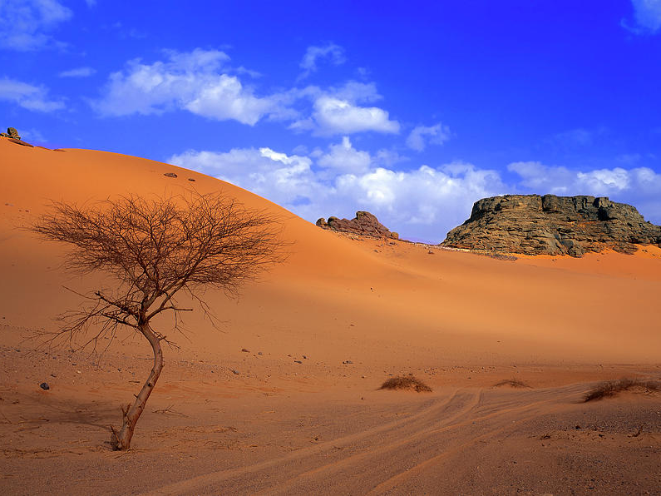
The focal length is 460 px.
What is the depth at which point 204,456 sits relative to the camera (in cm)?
599

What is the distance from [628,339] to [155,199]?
25.6 metres

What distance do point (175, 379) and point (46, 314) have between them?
5.82 metres

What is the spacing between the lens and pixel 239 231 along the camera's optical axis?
8.05 metres

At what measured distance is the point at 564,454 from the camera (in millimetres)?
4983

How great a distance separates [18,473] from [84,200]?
22117mm

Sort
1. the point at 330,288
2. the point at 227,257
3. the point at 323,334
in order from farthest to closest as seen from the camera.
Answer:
the point at 330,288
the point at 323,334
the point at 227,257

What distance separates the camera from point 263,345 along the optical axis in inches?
587

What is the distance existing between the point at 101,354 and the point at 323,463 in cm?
864

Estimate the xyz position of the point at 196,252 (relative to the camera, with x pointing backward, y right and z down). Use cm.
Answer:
(-743, -219, 8)

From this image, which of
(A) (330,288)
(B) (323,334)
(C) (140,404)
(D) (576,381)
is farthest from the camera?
(A) (330,288)

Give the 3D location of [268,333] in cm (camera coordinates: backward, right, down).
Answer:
(-1609, -218, 302)

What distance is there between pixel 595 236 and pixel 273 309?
51.8 meters

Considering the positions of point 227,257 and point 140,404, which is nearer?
point 140,404

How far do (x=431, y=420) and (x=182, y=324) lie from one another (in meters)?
10.2

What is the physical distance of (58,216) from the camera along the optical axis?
20547 mm

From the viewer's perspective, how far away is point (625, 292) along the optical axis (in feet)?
99.0

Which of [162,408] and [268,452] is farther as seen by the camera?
[162,408]

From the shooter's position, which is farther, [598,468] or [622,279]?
[622,279]

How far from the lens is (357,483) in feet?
16.0

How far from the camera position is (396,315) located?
68.2ft

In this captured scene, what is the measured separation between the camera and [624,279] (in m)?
35.8

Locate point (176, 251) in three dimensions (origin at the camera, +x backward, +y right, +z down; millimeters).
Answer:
(-7813, -2651, 66)
